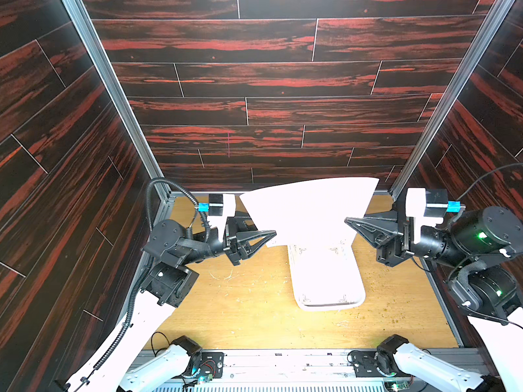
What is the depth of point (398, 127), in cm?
97.6
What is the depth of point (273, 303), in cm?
87.9
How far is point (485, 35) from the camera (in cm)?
71.7
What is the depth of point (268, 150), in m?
1.045
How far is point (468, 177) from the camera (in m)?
0.795
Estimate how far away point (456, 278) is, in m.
0.370
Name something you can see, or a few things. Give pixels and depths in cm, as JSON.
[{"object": "white plastic storage tray", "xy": [327, 276], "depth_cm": 86.6}]
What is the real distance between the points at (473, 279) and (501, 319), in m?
0.060
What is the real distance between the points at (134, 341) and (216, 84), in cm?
79.6
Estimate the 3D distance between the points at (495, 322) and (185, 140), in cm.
107.1
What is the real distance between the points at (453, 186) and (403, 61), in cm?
46.2
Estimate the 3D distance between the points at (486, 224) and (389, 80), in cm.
71.5
